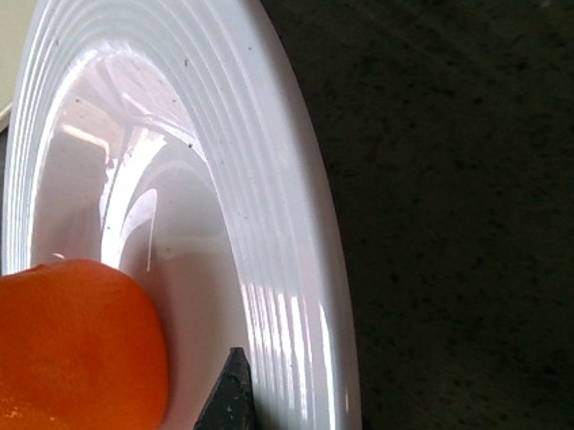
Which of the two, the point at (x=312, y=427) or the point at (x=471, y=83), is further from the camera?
point at (x=471, y=83)
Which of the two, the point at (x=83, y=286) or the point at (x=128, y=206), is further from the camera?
point at (x=128, y=206)
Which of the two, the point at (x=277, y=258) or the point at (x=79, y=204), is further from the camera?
point at (x=79, y=204)
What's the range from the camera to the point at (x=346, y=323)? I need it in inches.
2.5
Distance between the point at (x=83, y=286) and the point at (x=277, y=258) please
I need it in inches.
3.7
